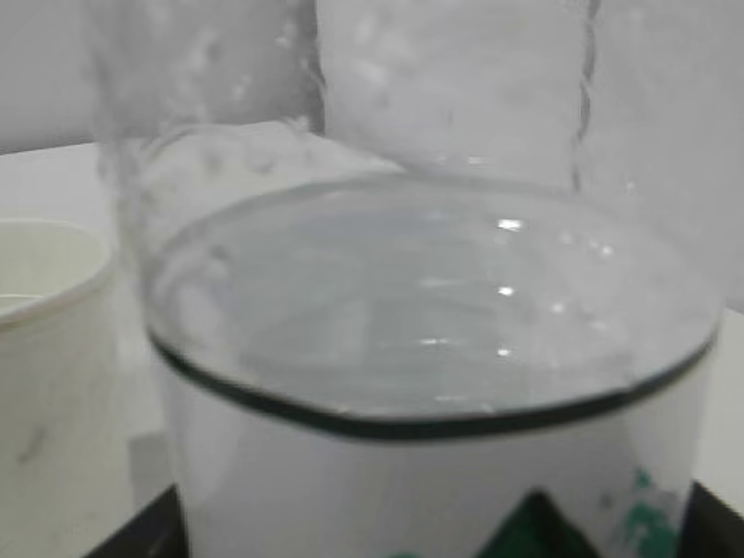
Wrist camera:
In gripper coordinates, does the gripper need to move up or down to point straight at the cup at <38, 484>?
down
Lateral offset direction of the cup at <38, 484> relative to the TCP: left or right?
left
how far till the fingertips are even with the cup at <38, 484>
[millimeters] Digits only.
75
